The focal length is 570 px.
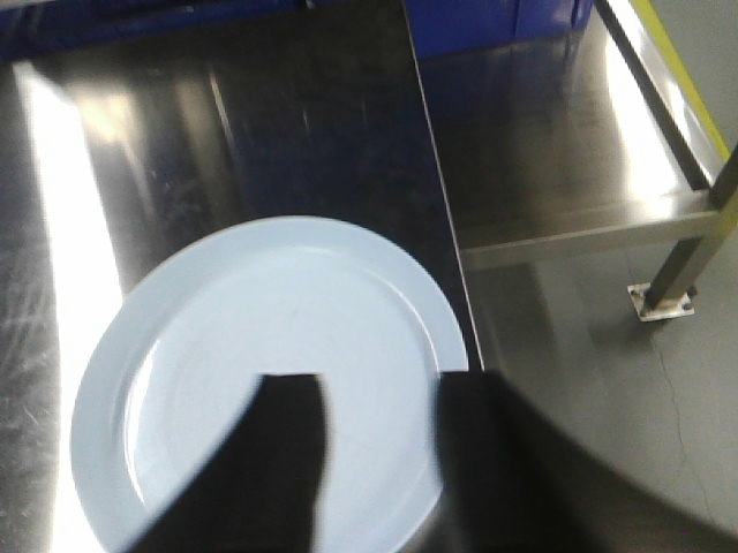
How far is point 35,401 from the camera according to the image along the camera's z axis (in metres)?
0.30

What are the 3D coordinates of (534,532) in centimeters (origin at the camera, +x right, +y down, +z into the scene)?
(1.9, 3.3, 7.1)

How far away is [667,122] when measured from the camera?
2.795 ft

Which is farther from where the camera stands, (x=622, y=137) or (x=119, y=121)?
(x=622, y=137)

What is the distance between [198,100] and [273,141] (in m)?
0.07

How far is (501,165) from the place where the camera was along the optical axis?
86.7 centimetres

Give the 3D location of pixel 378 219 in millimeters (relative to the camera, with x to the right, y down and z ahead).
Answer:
(3, -22, 329)

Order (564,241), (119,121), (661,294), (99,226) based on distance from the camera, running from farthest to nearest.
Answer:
(661,294) → (564,241) → (119,121) → (99,226)

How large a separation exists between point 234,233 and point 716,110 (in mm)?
1386

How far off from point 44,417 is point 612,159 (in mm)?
780

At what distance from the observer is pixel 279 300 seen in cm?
30.7

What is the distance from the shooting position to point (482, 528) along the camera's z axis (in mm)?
74

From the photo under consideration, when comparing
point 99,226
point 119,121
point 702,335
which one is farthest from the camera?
point 702,335

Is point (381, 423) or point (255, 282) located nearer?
point (381, 423)

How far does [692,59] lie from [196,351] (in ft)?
5.05

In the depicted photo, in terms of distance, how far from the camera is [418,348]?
0.28 m

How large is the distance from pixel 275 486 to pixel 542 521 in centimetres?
3.6

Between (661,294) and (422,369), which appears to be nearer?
(422,369)

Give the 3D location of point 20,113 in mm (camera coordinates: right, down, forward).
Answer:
(-258, -106, 425)

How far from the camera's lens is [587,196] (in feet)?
2.65

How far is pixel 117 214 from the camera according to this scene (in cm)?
36.0

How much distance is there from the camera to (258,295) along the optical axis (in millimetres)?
311

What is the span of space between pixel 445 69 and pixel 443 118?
0.12m
